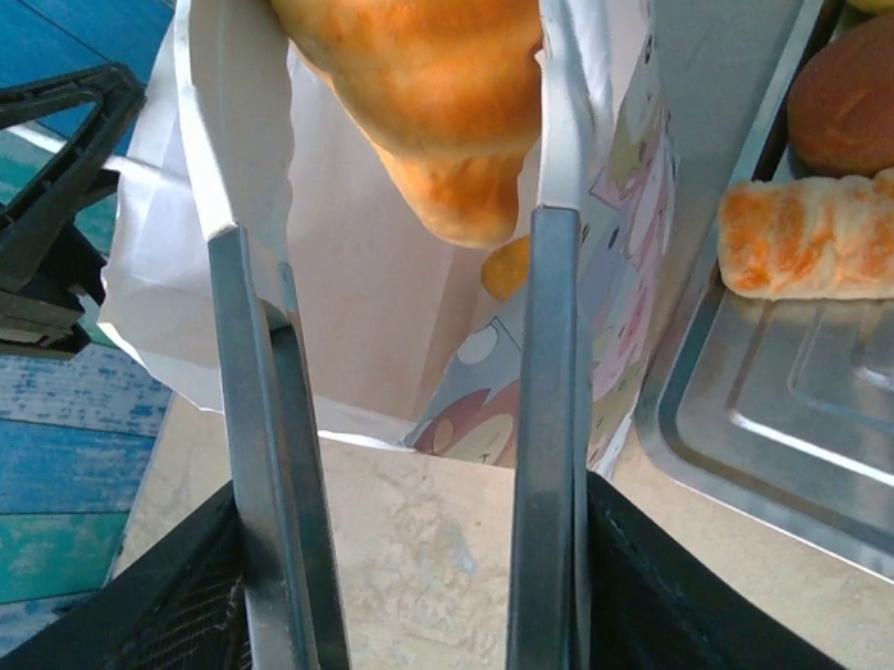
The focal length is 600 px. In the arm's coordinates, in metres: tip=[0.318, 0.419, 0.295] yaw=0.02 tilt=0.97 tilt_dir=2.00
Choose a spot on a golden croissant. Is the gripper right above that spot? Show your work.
Golden croissant: pixel (406, 45)
Where the gripper would land: (684, 524)
Offset right in the image ≈ 0.003 m
Offset up in the image ≈ 0.086 m
Image right, in the arm's axes = (cos(yaw), sin(yaw)) = (cos(0.02), sin(0.02)) = (1.000, 0.020)
Image up, in the arm's axes = (-sin(yaw), cos(yaw)) = (-0.020, 1.000)
Move = offset right * image right + offset up * image up = 0.003 * (1.000, 0.020) + 0.086 * (-0.020, 1.000) = (0.001, 0.086) m
New position = tip + move = (0.318, 0.419) + (0.001, 0.086) = (0.319, 0.505) m
Distance to move = sqrt(0.001^2 + 0.086^2) = 0.086 m
Lined up (within 0.02 m)? 0.086 >= 0.02, so no
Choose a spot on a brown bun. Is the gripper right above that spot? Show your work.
Brown bun: pixel (848, 90)
Where the gripper would land: (684, 524)
Offset right in the image ≈ 0.117 m
Offset up in the image ≈ 0.203 m
Image right, in the arm's axes = (cos(yaw), sin(yaw)) = (cos(0.02), sin(0.02)) = (1.000, 0.020)
Image up, in the arm's axes = (-sin(yaw), cos(yaw)) = (-0.020, 1.000)
Move = offset right * image right + offset up * image up = 0.117 * (1.000, 0.020) + 0.203 * (-0.020, 1.000) = (0.113, 0.205) m
New position = tip + move = (0.318, 0.419) + (0.113, 0.205) = (0.431, 0.624) m
Distance to move = sqrt(0.113^2 + 0.205^2) = 0.234 m
Lined up (within 0.02 m)? 0.234 >= 0.02, so no
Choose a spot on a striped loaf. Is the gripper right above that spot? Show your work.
Striped loaf: pixel (810, 235)
Where the gripper would land: (684, 524)
Offset right in the image ≈ 0.085 m
Offset up in the image ≈ 0.127 m
Image right, in the arm's axes = (cos(yaw), sin(yaw)) = (cos(0.02), sin(0.02)) = (1.000, 0.020)
Image up, in the arm's axes = (-sin(yaw), cos(yaw)) = (-0.020, 1.000)
Move = offset right * image right + offset up * image up = 0.085 * (1.000, 0.020) + 0.127 * (-0.020, 1.000) = (0.082, 0.129) m
New position = tip + move = (0.318, 0.419) + (0.082, 0.129) = (0.400, 0.548) m
Distance to move = sqrt(0.082^2 + 0.129^2) = 0.153 m
Lined up (within 0.02 m)? 0.153 >= 0.02, so no
